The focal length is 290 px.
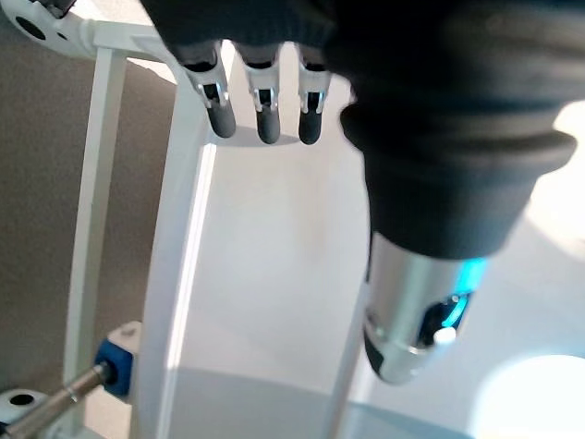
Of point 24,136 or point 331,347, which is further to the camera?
point 24,136

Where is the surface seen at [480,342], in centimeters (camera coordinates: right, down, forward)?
(9.8, 6.4, 14.5)

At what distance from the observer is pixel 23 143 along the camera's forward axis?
1.259 feet

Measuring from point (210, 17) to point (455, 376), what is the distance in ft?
0.61

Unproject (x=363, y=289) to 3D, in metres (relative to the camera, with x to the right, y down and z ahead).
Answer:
(0.041, 0.040, 0.162)

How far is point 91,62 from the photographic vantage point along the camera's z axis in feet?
1.41

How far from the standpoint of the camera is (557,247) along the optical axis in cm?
13.5

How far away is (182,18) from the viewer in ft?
0.22

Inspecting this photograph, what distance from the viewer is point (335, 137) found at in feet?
0.54

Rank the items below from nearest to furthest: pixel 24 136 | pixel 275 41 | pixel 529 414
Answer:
pixel 275 41
pixel 529 414
pixel 24 136

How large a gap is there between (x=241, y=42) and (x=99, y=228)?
37.8 centimetres

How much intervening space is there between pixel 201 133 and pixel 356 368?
172mm

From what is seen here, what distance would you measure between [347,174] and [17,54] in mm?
442

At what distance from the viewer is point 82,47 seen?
0.34 m

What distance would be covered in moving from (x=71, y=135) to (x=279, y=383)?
46.0 cm

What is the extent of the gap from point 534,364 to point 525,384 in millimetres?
11

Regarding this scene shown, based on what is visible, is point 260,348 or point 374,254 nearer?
point 374,254

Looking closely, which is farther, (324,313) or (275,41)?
(324,313)

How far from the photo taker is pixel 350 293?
16.5 cm

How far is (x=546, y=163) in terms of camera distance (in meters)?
0.05

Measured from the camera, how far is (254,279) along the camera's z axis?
0.593 ft

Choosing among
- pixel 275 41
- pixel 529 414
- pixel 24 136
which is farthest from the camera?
pixel 24 136

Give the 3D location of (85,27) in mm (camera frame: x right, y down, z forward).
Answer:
(-224, -208, 328)
